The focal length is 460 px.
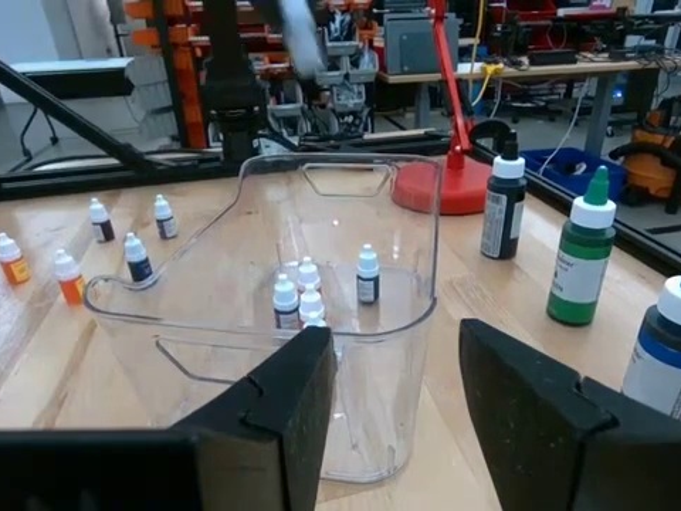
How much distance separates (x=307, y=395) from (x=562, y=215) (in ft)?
1.754

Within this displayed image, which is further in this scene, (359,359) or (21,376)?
(21,376)

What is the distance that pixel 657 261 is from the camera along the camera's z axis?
1.336 ft

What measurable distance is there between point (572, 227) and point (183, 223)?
1.406 feet

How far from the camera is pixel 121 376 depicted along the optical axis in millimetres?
321

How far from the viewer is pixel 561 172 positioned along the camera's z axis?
2459 mm

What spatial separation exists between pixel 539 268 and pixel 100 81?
389.0cm

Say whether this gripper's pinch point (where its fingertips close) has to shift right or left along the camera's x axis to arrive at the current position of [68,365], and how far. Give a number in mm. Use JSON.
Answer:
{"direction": "left", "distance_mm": 211}

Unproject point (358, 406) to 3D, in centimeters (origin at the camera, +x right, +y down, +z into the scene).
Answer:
(0.8, 6.9, 20.9)

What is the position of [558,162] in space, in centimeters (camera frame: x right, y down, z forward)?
(122.9, -52.3, 254.8)

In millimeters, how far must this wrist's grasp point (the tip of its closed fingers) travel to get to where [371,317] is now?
263

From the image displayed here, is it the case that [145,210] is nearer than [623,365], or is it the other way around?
[623,365]

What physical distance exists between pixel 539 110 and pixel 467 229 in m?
3.682

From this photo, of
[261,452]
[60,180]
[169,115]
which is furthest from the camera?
[169,115]

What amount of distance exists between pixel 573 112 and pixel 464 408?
363.9cm

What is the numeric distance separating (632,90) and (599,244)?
331.4cm

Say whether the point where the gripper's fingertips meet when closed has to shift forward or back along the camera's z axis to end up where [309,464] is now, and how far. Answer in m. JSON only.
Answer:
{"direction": "back", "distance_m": 0.033}

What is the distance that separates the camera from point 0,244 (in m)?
0.439

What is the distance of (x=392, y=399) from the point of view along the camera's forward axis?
8.29 inches

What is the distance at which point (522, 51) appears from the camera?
2.588m

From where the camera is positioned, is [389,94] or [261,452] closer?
[261,452]

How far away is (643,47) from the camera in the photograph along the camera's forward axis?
2.764 m

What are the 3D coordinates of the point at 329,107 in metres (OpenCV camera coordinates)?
(-0.048, -0.697, 2.161)

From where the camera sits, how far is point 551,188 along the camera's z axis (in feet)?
1.833

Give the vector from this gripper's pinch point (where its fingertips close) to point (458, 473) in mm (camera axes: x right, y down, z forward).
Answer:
(50, 97, 133)

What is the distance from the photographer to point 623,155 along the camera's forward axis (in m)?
2.383

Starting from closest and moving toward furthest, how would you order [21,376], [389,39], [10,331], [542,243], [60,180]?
[21,376]
[10,331]
[542,243]
[60,180]
[389,39]
